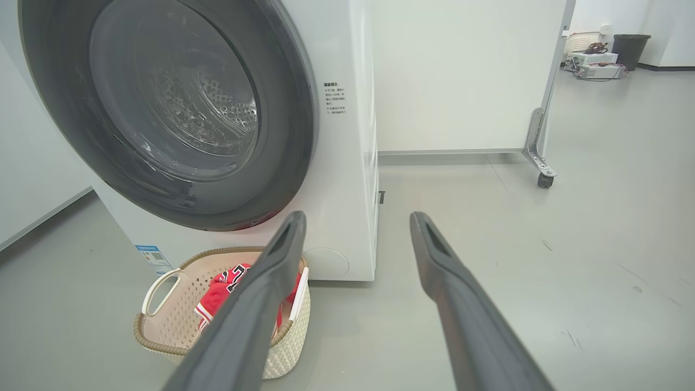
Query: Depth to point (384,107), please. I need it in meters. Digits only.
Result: 0.958
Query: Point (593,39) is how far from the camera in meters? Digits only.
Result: 2.154
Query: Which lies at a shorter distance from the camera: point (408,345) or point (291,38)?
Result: point (291,38)
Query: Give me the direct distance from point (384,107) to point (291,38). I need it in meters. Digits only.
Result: 0.684
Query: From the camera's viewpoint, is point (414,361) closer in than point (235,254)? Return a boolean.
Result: True
